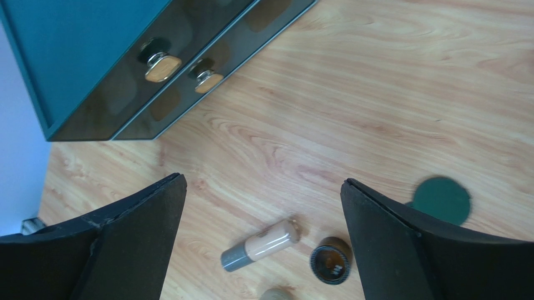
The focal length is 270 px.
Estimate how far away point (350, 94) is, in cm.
32.0
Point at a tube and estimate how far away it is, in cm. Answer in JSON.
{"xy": [263, 245], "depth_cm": 34.3}
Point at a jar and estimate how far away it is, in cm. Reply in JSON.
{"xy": [331, 261], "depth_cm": 30.5}
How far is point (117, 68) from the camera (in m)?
0.265
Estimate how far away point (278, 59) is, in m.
0.358
